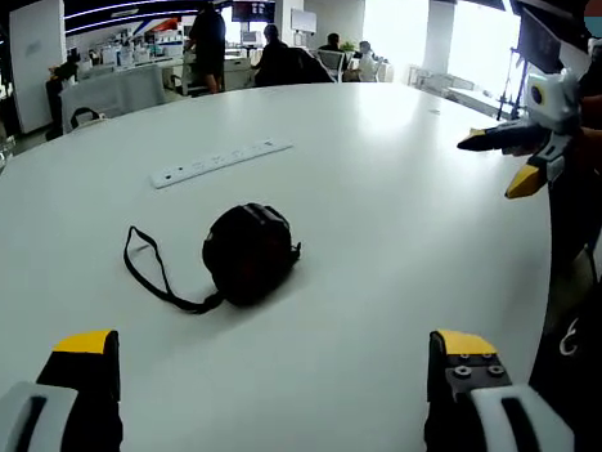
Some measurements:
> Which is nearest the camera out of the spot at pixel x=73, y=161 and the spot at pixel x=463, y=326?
spot at pixel x=463, y=326
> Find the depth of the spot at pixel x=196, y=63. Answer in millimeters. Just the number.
2359
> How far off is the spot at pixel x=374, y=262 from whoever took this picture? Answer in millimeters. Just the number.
321
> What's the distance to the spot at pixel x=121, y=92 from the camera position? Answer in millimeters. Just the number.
765
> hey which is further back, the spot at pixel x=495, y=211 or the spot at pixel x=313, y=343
spot at pixel x=495, y=211
